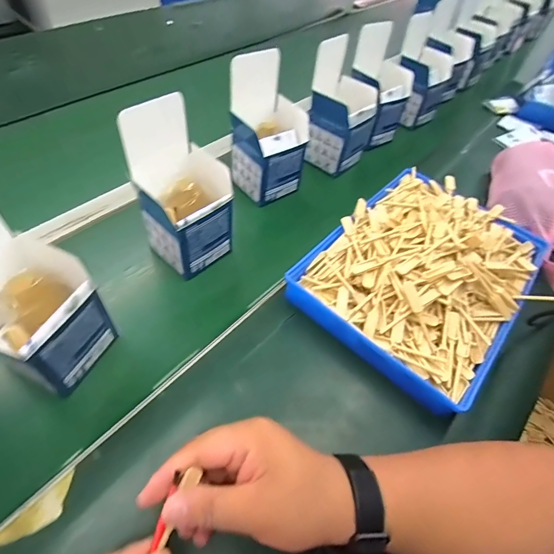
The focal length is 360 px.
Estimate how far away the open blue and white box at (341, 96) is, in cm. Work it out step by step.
Edge pixels: (347, 34), (334, 176)
Physical size ≈ 23.5 cm
Size in the image = √((347 - 334)² + (176 - 34)²) = 143 px
Depth = focal length × physical size / size in the image = 360 × 23.5 / 143 = 59.2 cm
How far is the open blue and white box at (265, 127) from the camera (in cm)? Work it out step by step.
Edge pixels: (268, 48), (271, 202)
Physical size ≈ 22.7 cm
Size in the image = √((271 - 268)² + (202 - 48)²) = 154 px
Depth = focal length × physical size / size in the image = 360 × 22.7 / 154 = 53.1 cm
